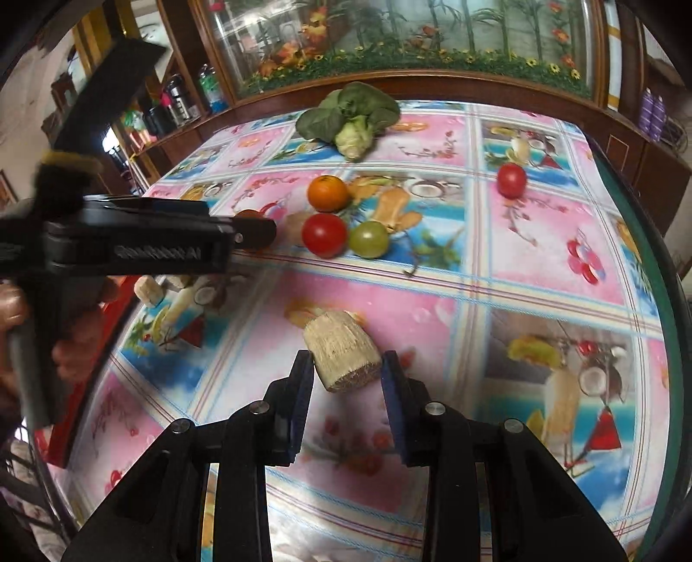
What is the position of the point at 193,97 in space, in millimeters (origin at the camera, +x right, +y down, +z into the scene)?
(-880, -1116, 1063)

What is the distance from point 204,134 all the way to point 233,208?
4.274ft

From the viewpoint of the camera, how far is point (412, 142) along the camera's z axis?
0.282 m

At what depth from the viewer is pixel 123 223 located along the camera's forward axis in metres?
0.071

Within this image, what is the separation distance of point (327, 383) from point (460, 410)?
0.223ft

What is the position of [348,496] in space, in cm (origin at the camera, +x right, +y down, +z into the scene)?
(0.2, 9.8, 9.8)

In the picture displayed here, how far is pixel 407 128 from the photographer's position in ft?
0.982

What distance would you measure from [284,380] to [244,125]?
1.915 ft

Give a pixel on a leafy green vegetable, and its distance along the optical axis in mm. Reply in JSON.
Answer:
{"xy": [353, 117], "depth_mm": 260}

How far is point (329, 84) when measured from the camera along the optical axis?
89.6 centimetres

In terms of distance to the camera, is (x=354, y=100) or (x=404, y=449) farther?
(x=354, y=100)

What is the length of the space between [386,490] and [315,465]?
3.7 centimetres

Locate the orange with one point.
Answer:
(250,215)

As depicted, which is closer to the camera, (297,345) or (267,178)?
(297,345)

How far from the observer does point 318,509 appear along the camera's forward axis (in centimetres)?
9.6

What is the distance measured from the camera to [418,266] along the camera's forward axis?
0.558ft

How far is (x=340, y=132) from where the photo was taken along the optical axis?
259mm

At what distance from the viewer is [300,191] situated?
0.258 metres

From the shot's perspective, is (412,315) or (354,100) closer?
(412,315)

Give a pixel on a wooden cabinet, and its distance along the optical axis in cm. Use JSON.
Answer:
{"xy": [433, 82], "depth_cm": 76.0}
